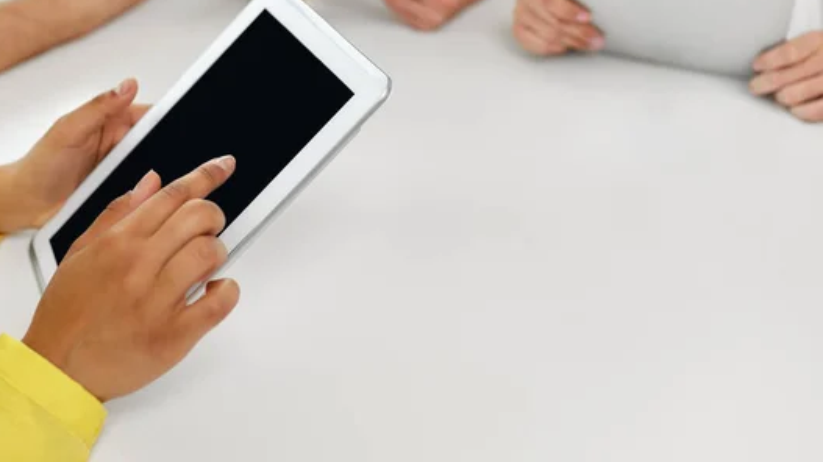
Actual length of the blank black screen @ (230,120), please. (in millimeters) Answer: 216
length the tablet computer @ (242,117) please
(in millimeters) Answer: 253
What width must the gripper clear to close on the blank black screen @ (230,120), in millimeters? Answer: 111
